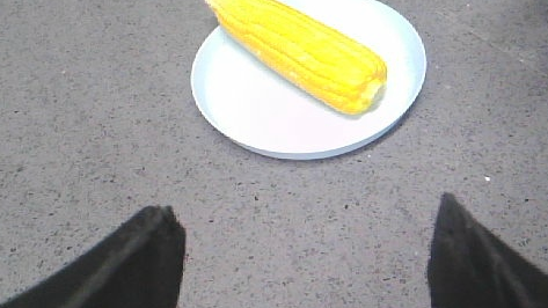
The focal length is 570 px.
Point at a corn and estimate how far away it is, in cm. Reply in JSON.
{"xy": [335, 68], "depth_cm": 40.1}
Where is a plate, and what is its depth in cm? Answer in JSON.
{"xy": [261, 110], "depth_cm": 43.6}
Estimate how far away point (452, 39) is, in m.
0.477
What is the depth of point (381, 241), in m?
0.356
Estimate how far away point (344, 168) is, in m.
0.397
